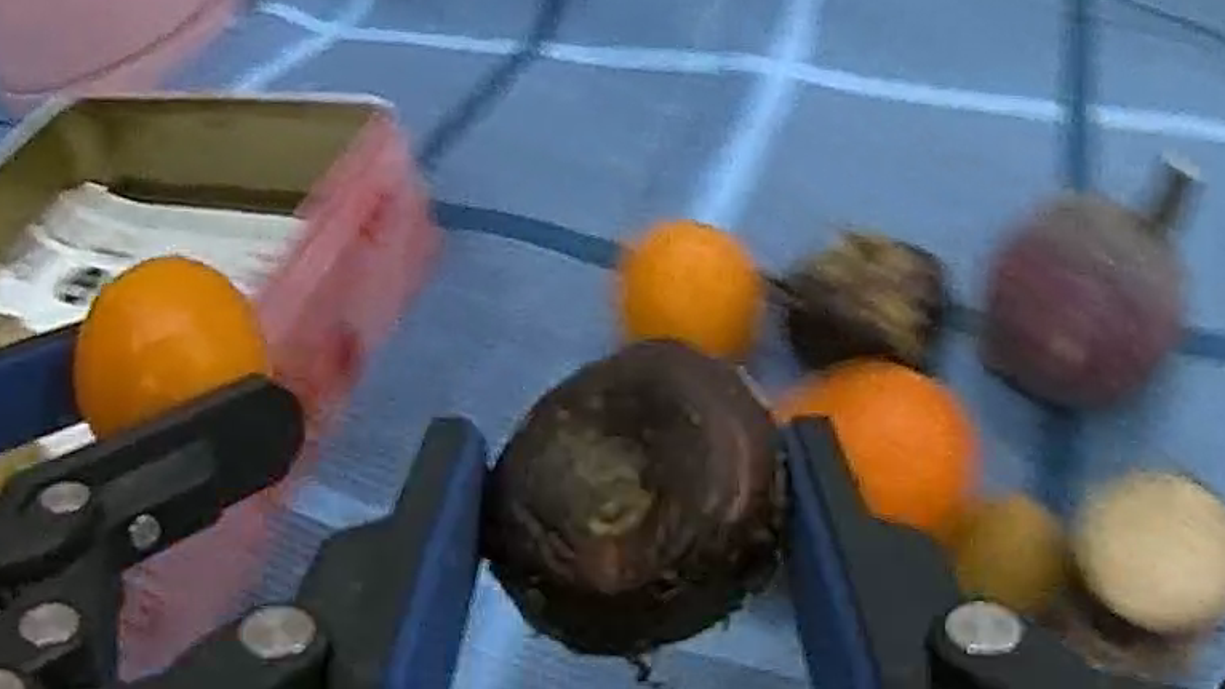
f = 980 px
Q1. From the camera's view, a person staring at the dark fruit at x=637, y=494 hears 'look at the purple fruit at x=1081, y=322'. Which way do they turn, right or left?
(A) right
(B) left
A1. A

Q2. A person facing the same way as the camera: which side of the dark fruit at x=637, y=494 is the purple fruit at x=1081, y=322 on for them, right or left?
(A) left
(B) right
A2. B

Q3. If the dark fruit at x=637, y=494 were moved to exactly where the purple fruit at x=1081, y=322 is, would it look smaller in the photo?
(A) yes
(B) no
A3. A

